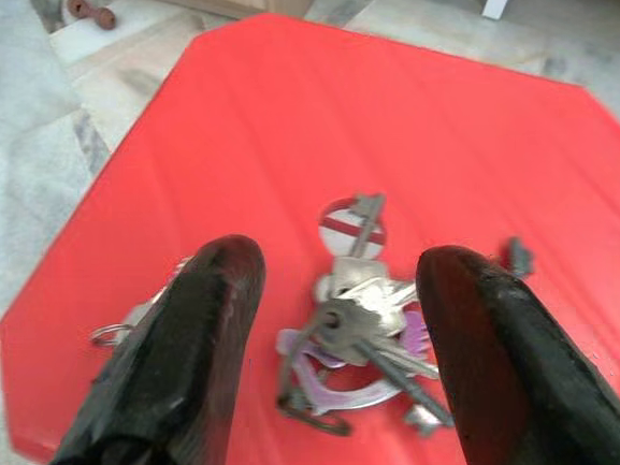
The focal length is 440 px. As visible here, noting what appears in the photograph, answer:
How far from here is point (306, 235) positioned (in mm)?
187

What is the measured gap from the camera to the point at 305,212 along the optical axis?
0.632 ft

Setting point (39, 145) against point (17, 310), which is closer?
point (17, 310)

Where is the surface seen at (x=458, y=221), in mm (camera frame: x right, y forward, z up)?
(65, 189, 5)

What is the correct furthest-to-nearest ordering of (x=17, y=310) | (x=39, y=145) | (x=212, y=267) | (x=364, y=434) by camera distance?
(x=39, y=145) → (x=17, y=310) → (x=364, y=434) → (x=212, y=267)

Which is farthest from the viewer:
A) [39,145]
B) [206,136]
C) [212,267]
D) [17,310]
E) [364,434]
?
[39,145]

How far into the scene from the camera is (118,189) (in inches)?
7.91

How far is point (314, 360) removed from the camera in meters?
0.163

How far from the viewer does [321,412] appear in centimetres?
15.0

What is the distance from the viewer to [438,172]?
0.202m

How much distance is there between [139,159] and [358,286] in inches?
4.80

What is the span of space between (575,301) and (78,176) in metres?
0.773

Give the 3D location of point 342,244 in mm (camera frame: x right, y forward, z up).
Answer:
(14, 187, -5)

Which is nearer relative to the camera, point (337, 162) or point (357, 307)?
point (357, 307)

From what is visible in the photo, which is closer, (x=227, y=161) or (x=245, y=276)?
(x=245, y=276)

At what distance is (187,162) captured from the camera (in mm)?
207

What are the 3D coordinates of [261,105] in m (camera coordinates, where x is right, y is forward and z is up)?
(-0.025, 0.222, 0.065)

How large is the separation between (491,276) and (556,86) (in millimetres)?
203

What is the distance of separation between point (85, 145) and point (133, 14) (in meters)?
0.335

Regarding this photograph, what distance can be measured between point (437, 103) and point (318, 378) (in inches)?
5.89

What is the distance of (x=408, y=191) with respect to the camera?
197 mm

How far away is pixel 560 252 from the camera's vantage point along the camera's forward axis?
0.182 m

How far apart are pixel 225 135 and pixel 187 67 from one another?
5.4cm
